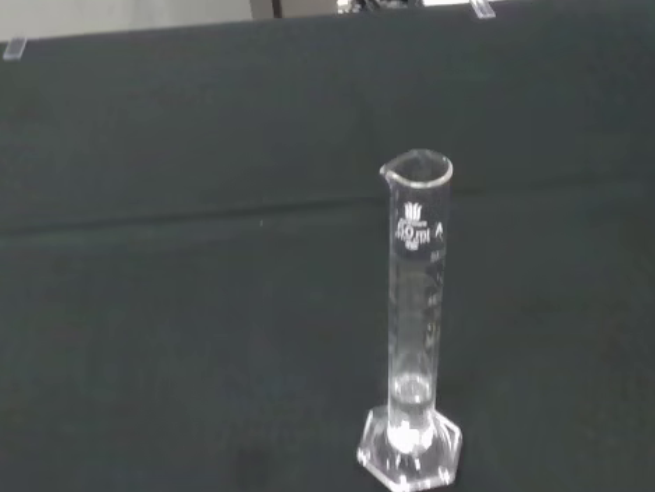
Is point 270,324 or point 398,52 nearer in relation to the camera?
point 270,324

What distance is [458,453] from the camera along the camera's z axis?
0.496m

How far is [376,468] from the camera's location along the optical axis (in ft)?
1.600

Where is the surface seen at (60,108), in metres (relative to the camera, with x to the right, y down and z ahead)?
(-0.254, -0.131, 0.815)

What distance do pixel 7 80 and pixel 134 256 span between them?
0.328 metres

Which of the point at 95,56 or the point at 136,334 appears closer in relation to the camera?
the point at 136,334

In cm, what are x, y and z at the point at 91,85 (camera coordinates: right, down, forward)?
(-23.3, -15.8, 84.7)

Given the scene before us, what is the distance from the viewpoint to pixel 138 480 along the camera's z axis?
0.489 m

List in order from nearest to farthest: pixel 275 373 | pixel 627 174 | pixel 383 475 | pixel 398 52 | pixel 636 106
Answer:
pixel 383 475 < pixel 275 373 < pixel 627 174 < pixel 636 106 < pixel 398 52

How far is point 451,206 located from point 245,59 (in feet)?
1.032

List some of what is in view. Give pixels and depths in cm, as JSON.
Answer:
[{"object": "cylinder", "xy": [416, 329], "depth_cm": 42.5}]

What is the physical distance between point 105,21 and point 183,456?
1682 millimetres

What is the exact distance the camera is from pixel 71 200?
27.56 inches

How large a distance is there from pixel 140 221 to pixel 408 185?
35.6 cm

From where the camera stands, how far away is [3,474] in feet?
1.624

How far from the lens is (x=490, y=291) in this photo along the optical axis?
602 mm

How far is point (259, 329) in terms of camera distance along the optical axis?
1.900 feet

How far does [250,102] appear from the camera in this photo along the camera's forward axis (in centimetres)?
81.3
